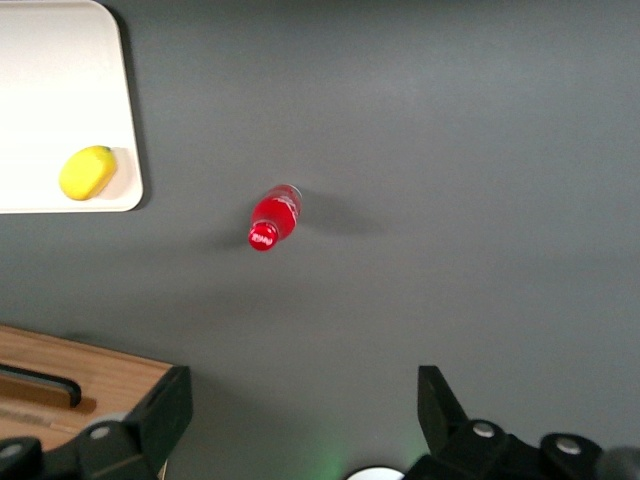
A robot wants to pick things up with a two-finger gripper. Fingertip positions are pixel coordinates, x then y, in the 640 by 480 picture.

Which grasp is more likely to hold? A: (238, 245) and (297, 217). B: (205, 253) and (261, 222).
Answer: A

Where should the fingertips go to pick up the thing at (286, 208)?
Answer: [[245, 213], [290, 236]]

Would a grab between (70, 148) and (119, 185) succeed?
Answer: Yes

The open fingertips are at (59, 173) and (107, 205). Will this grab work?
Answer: Yes

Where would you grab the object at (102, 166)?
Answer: [[71, 150], [114, 192]]

